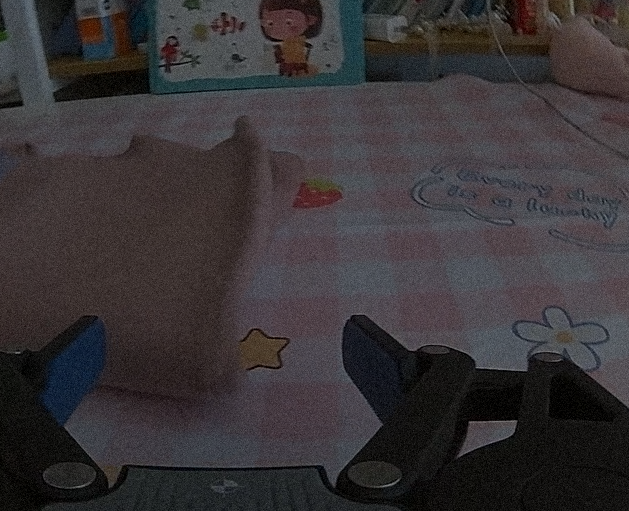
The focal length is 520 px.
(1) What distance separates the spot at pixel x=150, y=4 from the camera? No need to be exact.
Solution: 21 inches.
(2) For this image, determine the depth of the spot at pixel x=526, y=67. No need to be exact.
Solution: 21 inches.
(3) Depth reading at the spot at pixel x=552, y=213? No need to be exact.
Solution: 11 inches.
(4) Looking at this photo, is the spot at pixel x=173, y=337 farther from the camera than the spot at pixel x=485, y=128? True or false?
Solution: False.
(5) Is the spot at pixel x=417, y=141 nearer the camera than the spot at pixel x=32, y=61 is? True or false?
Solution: True.
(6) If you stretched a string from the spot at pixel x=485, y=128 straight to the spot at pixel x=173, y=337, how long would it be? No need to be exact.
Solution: 13 inches.
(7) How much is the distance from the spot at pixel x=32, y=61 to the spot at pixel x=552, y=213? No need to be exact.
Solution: 24 inches.
